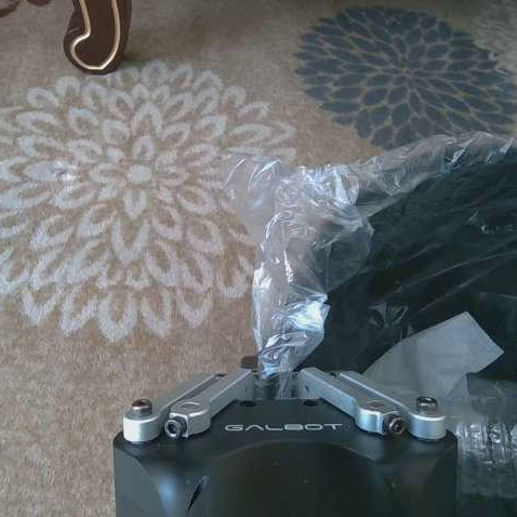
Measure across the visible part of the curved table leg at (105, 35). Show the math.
Physical size ≈ 8.3 cm
Opposite edges: (67, 30), (127, 39)
Size in pixels = sqrt((127 - 67)^2 + (39 - 30)^2) = 61 px
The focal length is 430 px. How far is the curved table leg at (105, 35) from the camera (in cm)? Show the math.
Depth = focal length * physical size / size in pixels = 430 * 8.3 / 61 = 58.5 cm
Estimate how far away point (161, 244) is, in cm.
50.5
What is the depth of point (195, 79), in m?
0.649
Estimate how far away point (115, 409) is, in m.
0.413
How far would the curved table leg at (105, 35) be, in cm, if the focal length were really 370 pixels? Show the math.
Depth = focal length * physical size / size in pixels = 370 * 8.3 / 61 = 50.3 cm
